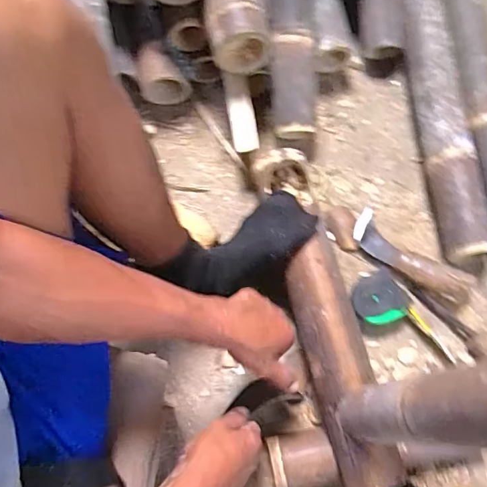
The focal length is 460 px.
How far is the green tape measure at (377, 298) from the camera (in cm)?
71.0
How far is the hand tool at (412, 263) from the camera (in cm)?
72.3
